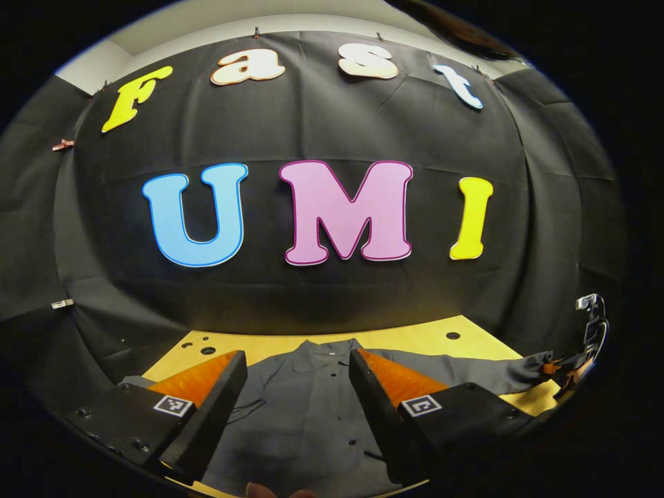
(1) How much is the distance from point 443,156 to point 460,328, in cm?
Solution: 68.1
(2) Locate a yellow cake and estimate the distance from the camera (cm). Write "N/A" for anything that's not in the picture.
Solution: N/A
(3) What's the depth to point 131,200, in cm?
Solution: 46.2
